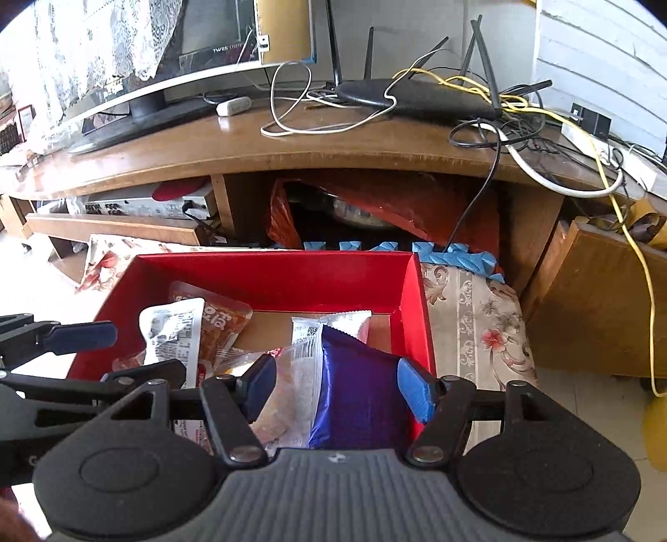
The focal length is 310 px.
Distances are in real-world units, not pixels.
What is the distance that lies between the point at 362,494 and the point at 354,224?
0.404 meters

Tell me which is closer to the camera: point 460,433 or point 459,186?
point 460,433

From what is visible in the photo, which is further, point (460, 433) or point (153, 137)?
point (153, 137)

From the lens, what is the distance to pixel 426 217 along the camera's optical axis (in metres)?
0.368

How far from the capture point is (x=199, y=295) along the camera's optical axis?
27.7cm

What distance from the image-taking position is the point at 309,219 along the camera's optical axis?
41.4 cm

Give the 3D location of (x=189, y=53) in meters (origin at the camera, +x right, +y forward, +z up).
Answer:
(-0.252, 0.373, 0.407)

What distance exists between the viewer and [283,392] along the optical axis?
20.6 cm

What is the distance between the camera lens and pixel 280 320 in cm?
29.2

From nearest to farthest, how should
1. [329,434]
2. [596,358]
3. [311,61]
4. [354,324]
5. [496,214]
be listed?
[329,434], [354,324], [596,358], [311,61], [496,214]

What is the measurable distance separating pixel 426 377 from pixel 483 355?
0.178 m

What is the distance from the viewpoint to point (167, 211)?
0.374 metres

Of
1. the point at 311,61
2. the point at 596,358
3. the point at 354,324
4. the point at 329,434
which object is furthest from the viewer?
the point at 311,61

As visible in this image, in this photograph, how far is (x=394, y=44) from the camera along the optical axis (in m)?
0.463

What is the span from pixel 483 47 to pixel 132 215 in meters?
0.596

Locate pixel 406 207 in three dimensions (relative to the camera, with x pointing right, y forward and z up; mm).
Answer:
(86, 368, 102)

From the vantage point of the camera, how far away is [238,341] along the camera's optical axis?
0.276m

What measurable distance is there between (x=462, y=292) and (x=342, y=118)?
9.90 inches

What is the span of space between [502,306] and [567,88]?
1.599 feet

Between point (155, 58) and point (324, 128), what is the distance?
397 millimetres

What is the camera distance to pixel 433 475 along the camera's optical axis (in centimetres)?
4.9

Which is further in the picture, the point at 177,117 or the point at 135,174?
the point at 177,117

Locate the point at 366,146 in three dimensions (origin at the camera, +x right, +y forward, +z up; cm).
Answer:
(2.9, 27.7, 13.8)
